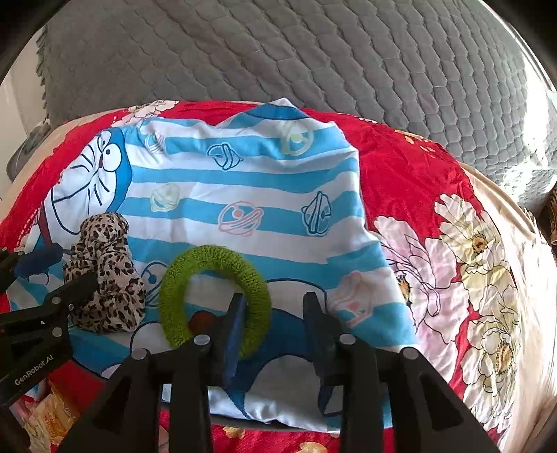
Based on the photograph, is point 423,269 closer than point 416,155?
Yes

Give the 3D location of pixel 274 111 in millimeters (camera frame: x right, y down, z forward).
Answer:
(-1, -118, 166)

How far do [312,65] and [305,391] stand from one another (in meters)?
0.45

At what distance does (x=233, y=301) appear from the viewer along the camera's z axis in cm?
10.7

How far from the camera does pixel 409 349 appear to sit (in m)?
0.07

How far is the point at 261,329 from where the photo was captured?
0.12m

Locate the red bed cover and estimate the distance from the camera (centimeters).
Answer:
(400, 167), 22.3 centimeters

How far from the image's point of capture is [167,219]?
17.0 cm

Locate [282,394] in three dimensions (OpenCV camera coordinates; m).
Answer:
(0.003, 0.077, 0.090)

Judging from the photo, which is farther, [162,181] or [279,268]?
[162,181]

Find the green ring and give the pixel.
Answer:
[215,296]

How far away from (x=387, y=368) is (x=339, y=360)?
0.069 feet

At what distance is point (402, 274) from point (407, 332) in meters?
0.09

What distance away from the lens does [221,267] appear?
134 mm

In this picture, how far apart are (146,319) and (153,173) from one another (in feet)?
0.52

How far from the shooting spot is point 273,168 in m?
0.19

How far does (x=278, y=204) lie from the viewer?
18.3 centimetres

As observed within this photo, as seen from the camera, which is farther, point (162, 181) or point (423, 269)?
point (162, 181)

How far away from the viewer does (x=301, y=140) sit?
165mm
